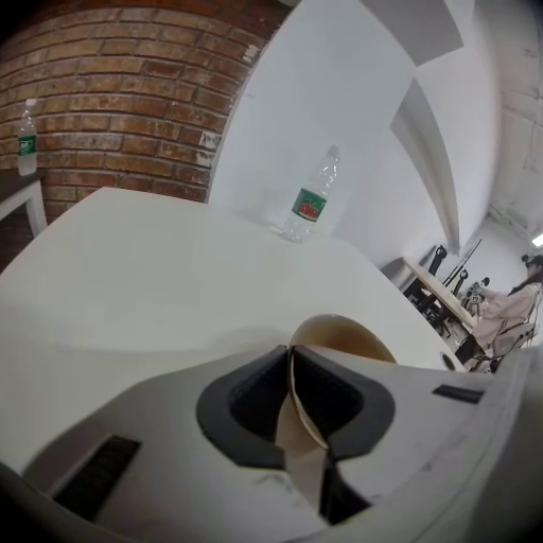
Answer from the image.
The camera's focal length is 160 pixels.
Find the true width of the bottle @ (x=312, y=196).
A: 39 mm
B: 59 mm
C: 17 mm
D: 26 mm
B: 59 mm
